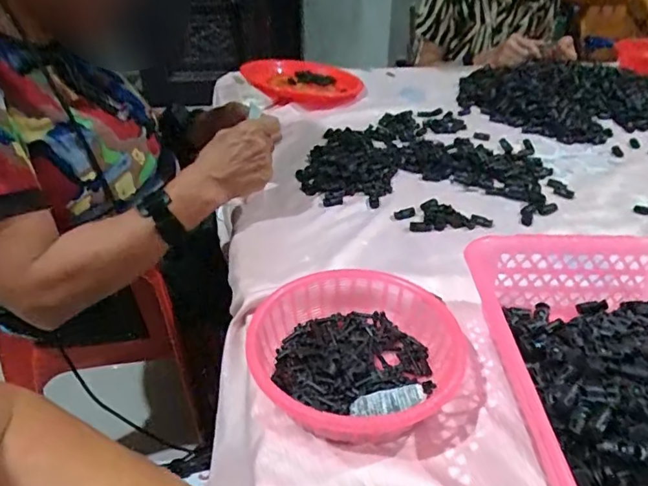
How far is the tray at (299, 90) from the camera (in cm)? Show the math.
Opposite edges: (239, 70), (360, 95)
Physical span ≈ 27.0 cm
Apparent span = √((360 − 239)² + (95 − 70)²) = 124 px
Focal length ≈ 490 px
Distance from the camera = focal length × physical span / apparent span = 490 × 27.0 / 124 = 106.7 cm
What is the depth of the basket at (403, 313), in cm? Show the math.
Opposite edges: (246, 356), (466, 356)
Physical span ≈ 18.4 cm
Apparent span = 466 − 246 = 220 px
Distance from the camera = focal length × physical span / apparent span = 490 × 18.4 / 220 = 41.0 cm
